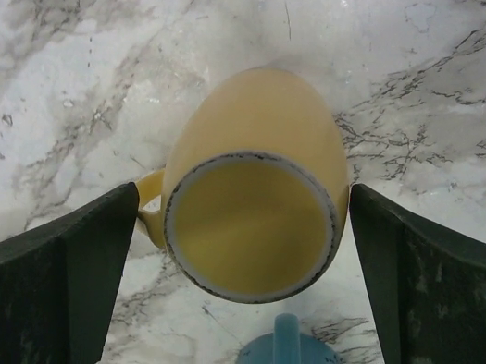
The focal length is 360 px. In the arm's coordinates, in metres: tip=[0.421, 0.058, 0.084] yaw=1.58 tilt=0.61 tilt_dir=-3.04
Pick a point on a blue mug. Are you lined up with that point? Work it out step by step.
Blue mug: at (285, 345)
Going straight down, the gripper lands at: (246, 192)
Error right in the image ≈ 0.015 m
Error up in the image ≈ -0.103 m
Image right, in the arm's axes = (cos(yaw), sin(yaw)) = (cos(1.58), sin(1.58)) = (-0.009, 1.000)
Image up, in the arm's axes = (-sin(yaw), cos(yaw)) = (-1.000, -0.009)
Move = error right × image right + error up × image up = 0.015 × (-0.009, 1.000) + (-0.103) × (-1.000, -0.009) = (0.103, 0.016) m
Target = tip + move = (0.421, 0.058) + (0.103, 0.016) = (0.524, 0.074) m
Distance to move = √(0.103² + 0.016²) = 0.104 m
Lined up (within 0.02 m)? 0.104 ≥ 0.02, so no
